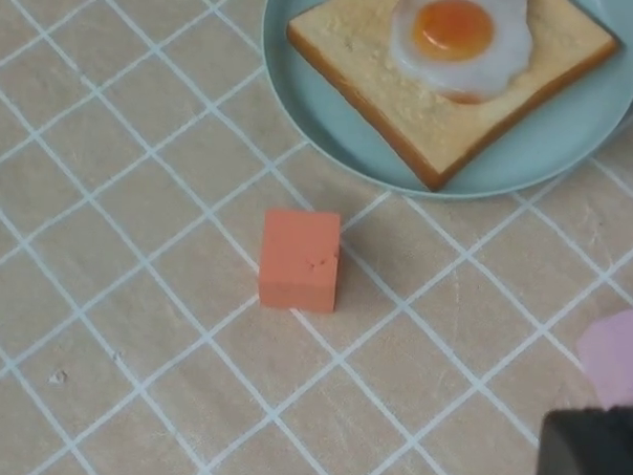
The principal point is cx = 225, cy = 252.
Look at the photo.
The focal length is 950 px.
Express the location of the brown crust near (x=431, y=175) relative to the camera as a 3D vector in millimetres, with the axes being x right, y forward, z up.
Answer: 97, 450, 36
